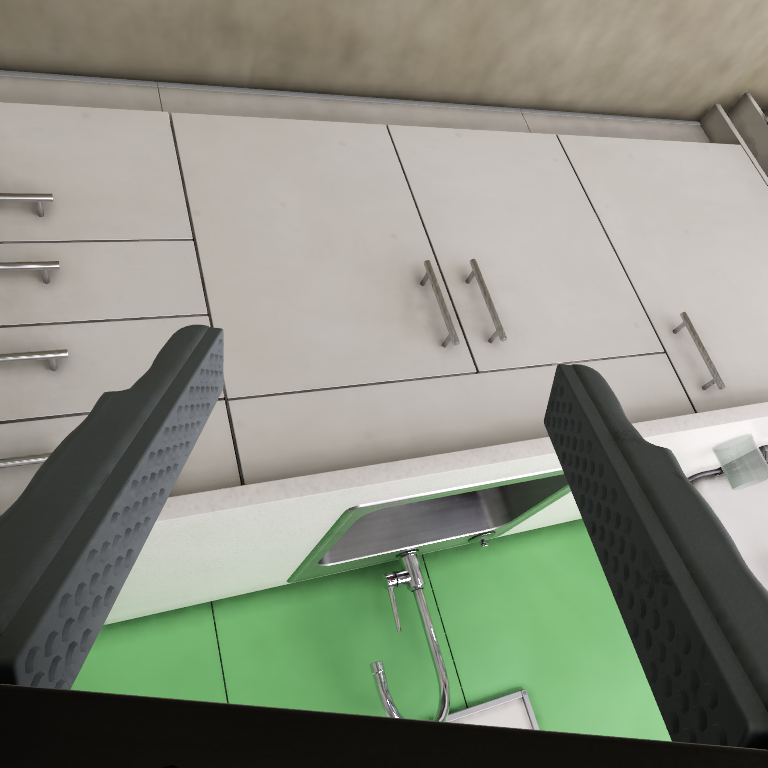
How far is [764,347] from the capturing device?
4.669 ft

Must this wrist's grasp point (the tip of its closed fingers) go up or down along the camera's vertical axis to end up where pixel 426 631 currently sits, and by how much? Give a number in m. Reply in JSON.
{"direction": "down", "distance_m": 0.524}

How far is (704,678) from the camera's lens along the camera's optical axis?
86mm

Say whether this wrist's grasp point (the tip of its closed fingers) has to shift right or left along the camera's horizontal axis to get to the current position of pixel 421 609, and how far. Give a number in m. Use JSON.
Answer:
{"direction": "right", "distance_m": 0.079}

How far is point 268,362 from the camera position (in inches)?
40.76

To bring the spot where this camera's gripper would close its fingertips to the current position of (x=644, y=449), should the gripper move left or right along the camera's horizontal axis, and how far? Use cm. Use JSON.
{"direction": "right", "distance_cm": 4.9}

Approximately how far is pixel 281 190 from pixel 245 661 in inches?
36.35

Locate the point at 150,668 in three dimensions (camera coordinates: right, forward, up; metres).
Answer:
(-0.451, 1.307, -0.549)

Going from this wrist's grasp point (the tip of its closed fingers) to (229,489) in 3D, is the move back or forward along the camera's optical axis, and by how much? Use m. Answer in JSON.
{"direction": "forward", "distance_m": 0.714}

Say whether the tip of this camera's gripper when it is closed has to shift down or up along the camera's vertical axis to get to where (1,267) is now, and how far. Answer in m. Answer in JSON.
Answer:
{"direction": "up", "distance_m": 0.158}

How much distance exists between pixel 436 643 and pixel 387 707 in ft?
0.691

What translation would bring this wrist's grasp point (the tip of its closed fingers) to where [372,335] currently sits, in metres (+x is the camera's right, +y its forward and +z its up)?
(-0.020, 0.953, 0.078)

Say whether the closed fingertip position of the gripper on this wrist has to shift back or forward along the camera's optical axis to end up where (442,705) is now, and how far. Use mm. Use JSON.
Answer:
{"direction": "forward", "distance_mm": 1185}

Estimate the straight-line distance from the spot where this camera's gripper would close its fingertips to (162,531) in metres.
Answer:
0.786

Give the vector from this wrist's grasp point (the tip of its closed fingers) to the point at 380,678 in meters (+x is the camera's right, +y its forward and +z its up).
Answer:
(-0.008, 1.090, -0.549)

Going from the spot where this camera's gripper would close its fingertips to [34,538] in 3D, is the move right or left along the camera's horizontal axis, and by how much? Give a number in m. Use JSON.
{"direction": "left", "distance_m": 0.047}

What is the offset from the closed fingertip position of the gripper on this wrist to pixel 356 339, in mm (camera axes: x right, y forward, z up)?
(-46, 939, 71)

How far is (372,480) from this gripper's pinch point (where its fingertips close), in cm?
79.6

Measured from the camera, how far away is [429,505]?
1.516 meters
